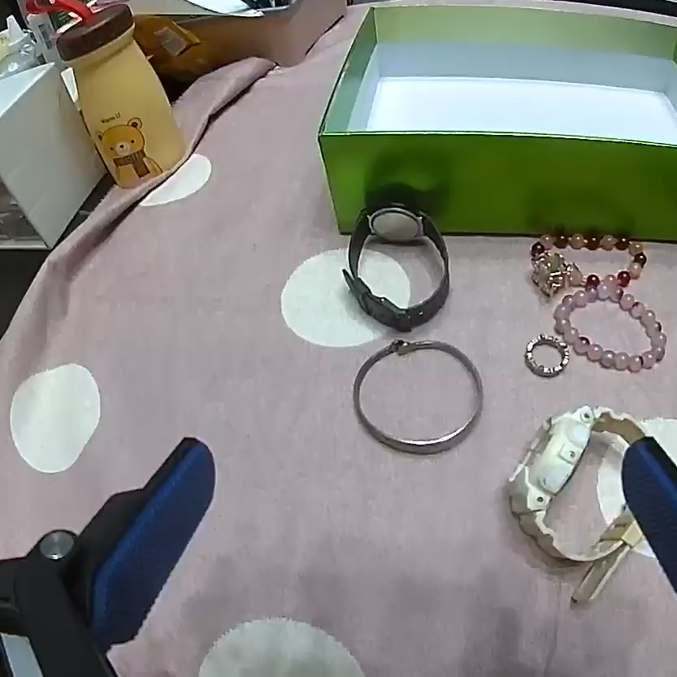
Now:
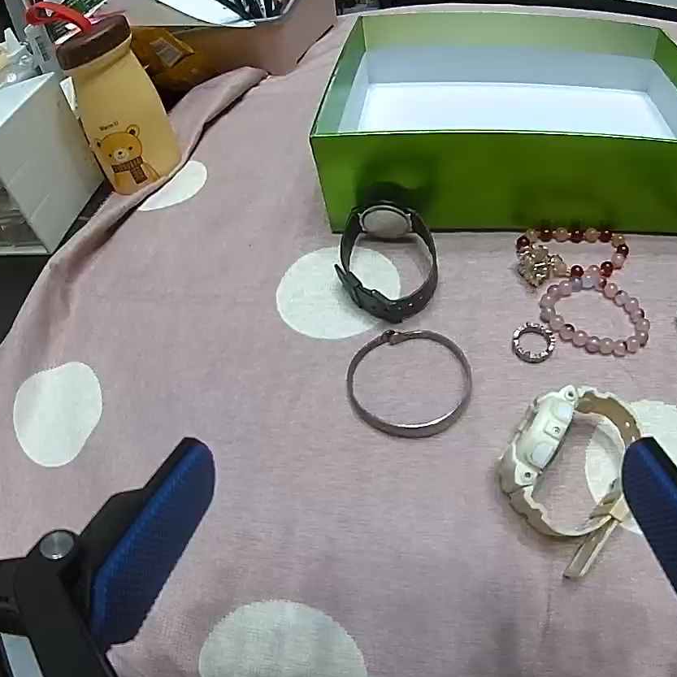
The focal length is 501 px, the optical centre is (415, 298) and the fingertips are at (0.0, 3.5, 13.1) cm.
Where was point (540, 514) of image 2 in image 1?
[551, 538]
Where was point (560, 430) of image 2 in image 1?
[575, 454]
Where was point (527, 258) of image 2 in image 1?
[542, 266]
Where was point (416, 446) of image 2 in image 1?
[423, 463]
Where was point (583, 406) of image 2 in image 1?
[598, 426]
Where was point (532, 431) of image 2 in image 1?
[546, 455]
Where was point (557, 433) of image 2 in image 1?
[571, 458]
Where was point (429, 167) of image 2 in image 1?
[442, 169]
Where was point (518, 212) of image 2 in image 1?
[533, 217]
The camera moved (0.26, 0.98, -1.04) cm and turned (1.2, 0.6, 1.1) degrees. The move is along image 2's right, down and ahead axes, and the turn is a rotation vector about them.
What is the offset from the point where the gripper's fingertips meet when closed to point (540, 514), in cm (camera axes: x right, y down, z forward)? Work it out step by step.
Match in image 1: (551, 538)
Lens distortion: too large to triangulate
Depth by eye ≈ 18.0 cm
Right of the camera ≈ 4.9 cm
Down from the camera ≈ 8.5 cm
From the fingertips = (right, down, depth) − fingertips = (4.9, 8.5, 18.0) − (0.0, 3.5, 13.1) = (4.9, 5.0, 4.9) cm
If I closed now, would that point be between the fingertips? no
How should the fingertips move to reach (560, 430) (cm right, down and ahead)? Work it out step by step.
Match in image 1: (575, 454)
Lens distortion: too large to triangulate
Depth by eye ≈ 18.1 cm
Right of the camera ≈ 5.5 cm
Down from the camera ≈ 5.0 cm
From the fingertips = (right, down, depth) − fingertips = (5.5, 5.0, 18.1) − (0.0, 3.5, 13.1) = (5.5, 1.5, 5.0) cm
If I closed now, would that point be between the fingertips? no
